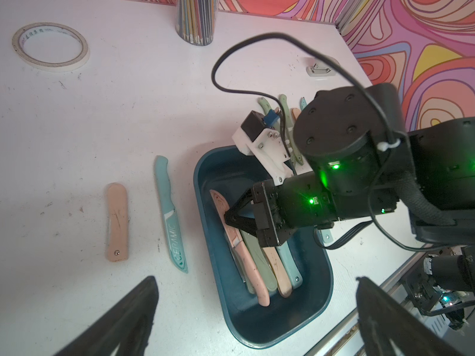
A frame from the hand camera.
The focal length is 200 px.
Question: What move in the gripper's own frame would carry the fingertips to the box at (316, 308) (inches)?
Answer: 3.3 in right, then 7.1 in down, then 3.9 in forward

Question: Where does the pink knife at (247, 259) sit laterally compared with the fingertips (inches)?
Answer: 0.4 in left

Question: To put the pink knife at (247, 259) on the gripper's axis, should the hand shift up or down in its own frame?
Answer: down

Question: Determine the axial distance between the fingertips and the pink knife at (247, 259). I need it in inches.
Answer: about 5.6 in

